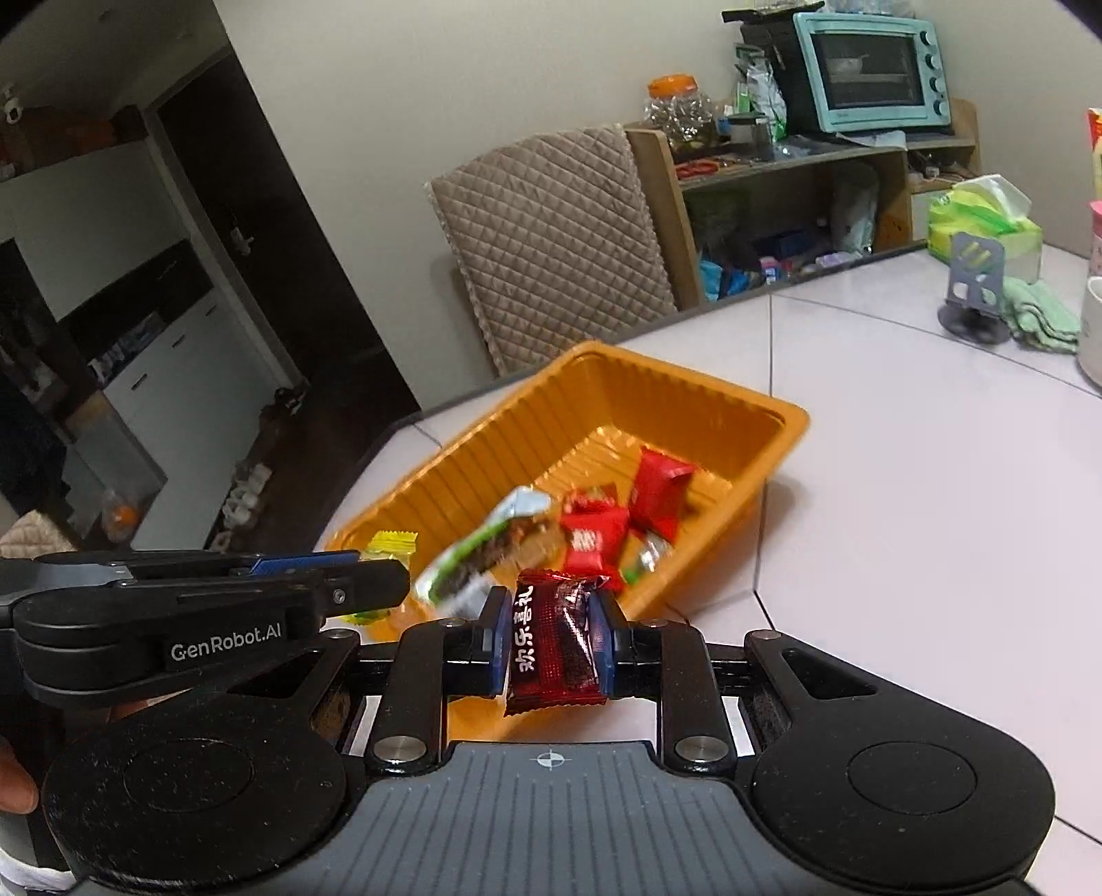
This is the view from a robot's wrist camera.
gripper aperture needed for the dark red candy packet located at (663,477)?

3.6 cm.

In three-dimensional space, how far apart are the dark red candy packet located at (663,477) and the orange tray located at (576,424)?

13.0 cm.

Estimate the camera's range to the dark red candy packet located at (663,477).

32.1 cm.

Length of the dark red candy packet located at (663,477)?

5.1 cm.

